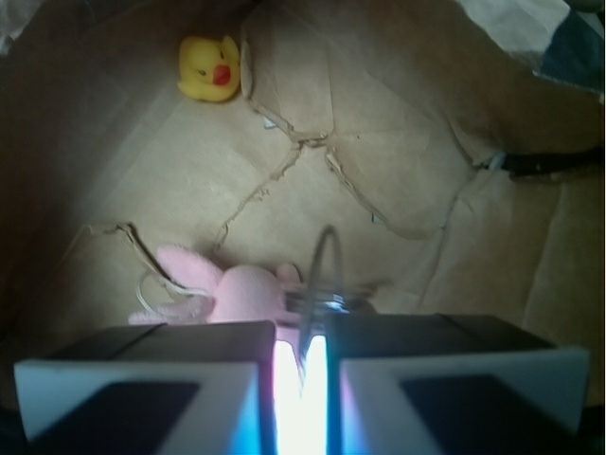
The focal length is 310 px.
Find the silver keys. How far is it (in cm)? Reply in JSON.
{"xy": [324, 285], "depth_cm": 17.0}
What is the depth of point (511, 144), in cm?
13.9
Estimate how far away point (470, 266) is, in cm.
15.3
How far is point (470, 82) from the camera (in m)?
0.143
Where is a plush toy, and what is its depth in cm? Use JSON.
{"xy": [236, 293], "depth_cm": 13.4}
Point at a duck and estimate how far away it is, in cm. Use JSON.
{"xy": [210, 69], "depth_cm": 14.6}
